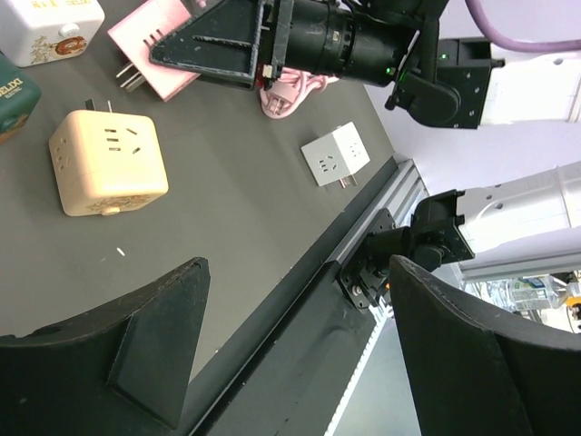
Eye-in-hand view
Operator: Which one is closer to the lens, pixel (34, 214) or pixel (160, 391), in this image?
Robot: Pixel (160, 391) is nearer the lens.
Operator: Which one is closer to the lens, pixel (306, 42) or pixel (496, 398), in this image?
Robot: Pixel (496, 398) is nearer the lens.
Operator: Which one is closer to the lens, pixel (457, 25) or pixel (435, 251), in this image?
Robot: Pixel (435, 251) is nearer the lens.
Operator: I want to know how far pixel (283, 388) is from the camera. [metres]
Robot: Around 0.354 meters.
